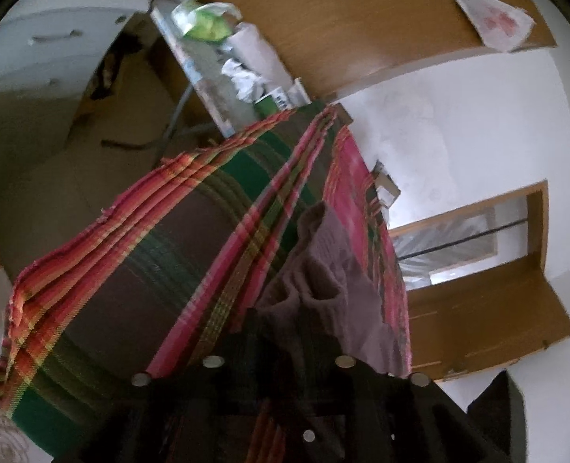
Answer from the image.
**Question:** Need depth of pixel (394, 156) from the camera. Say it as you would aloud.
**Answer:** One hundred thirty-six centimetres.

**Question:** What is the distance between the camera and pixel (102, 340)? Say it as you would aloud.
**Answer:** Six centimetres.

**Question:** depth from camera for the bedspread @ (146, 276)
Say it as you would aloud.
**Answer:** Nine centimetres.

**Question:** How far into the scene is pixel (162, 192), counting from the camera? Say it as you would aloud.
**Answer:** Twelve centimetres.

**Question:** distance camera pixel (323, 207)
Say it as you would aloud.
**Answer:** Twenty-one centimetres.

